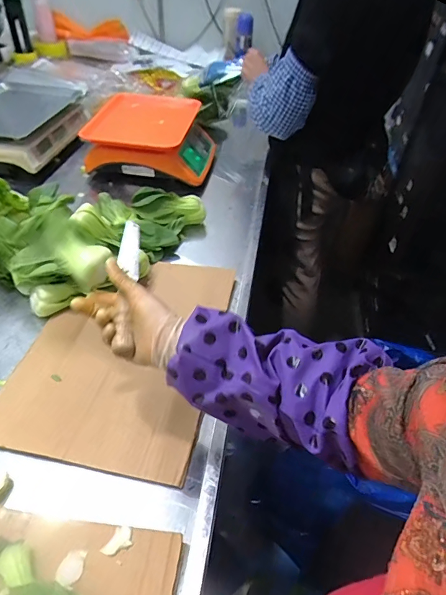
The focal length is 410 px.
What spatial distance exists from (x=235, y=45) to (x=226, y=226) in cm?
89.3

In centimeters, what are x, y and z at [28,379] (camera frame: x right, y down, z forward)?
(-28.0, 11.9, 58.9)

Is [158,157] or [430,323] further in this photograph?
[430,323]

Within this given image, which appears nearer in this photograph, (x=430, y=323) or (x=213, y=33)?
(x=430, y=323)

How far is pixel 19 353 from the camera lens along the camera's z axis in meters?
0.632

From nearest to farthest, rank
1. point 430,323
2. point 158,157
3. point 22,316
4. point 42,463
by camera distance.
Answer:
point 42,463 < point 22,316 < point 158,157 < point 430,323

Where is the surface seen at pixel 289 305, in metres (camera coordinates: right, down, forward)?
(0.208, 0.028, 1.293)

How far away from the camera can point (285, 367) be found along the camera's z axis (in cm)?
38.5

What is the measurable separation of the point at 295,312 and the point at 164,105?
0.703 meters

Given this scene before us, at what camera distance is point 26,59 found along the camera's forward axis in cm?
144.4

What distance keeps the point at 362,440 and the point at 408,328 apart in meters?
1.020

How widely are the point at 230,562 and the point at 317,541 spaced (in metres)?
0.267

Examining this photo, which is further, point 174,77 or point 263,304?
point 174,77

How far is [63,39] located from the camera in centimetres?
158.5

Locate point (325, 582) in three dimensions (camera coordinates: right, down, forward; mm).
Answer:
(257, 714, 1002)

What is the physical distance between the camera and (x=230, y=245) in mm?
896

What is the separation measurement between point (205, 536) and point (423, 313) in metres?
1.008

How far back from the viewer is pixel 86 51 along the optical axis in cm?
154.6

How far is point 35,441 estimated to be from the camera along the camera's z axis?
1.750 ft

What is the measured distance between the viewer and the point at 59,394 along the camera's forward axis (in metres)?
0.582

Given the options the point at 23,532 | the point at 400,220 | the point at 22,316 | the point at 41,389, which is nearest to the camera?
the point at 23,532

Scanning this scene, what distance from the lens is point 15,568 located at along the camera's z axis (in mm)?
408

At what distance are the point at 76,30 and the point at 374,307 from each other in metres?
1.540
